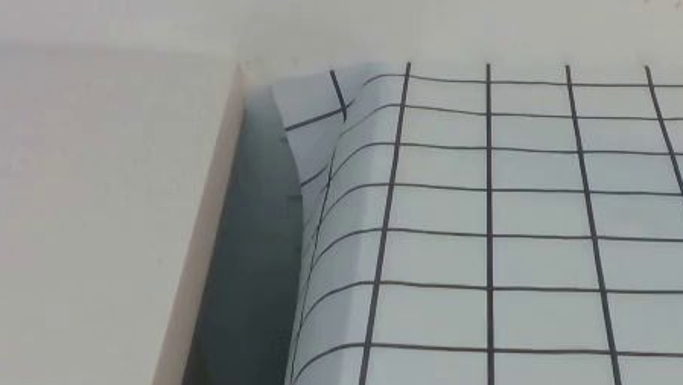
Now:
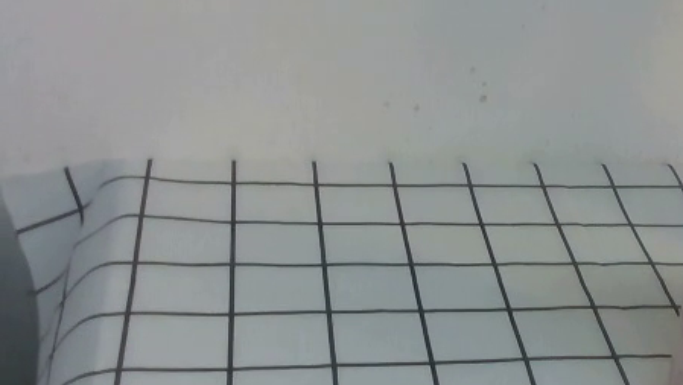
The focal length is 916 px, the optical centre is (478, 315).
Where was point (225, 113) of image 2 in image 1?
[484, 10]
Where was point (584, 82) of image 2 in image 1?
out of view
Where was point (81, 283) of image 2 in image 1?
[347, 164]
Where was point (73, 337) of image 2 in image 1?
[340, 205]
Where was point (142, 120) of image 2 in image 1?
[404, 19]
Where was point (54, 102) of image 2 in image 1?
[325, 0]
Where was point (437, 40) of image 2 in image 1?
out of view
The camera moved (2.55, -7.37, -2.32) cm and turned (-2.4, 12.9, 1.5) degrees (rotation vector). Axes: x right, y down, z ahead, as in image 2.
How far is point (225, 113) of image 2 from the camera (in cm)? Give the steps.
In image 1: (484, 10)
Lens distortion: small
Without the rotation = (484, 10) rotated by (2.4, -12.9, -1.5) degrees = (264, -39)
Shift in y = -39 - 113 = -152 px
Pixels from centre = -39 - 315 = -354 px
Depth = (focal length * move down - pixels from centre * move ahead) / shift = (916 * (-7.37) - (-354) * (-2.32)) / (-152) = (-6750.92 - 821.28) / (-152) = -7572.2 / (-152) = 49.8 cm
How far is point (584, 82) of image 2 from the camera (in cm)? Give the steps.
In image 1: out of view, so can't triangulate
Depth by eye ~ 55.2 cm
